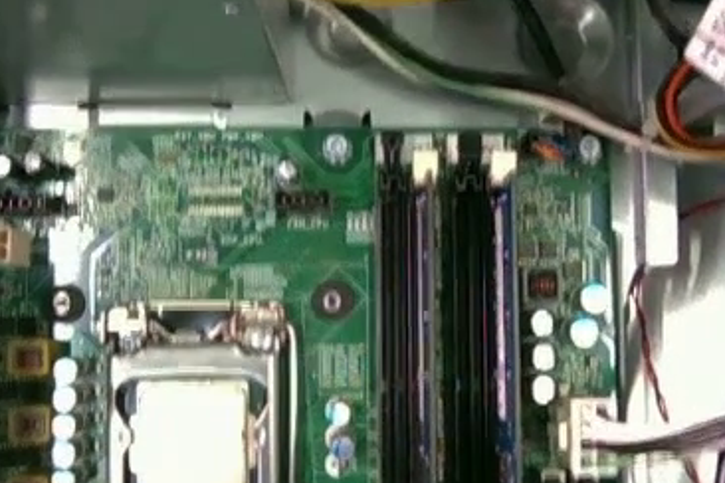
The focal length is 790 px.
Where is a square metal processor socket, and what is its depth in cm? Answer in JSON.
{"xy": [195, 436], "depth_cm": 21.2}
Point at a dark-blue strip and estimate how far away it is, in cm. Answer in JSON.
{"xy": [504, 347], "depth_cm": 20.4}
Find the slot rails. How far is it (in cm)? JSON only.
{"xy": [401, 347], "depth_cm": 21.8}
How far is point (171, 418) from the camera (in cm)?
21.2
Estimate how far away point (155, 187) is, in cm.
22.2
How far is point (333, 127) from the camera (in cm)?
22.6
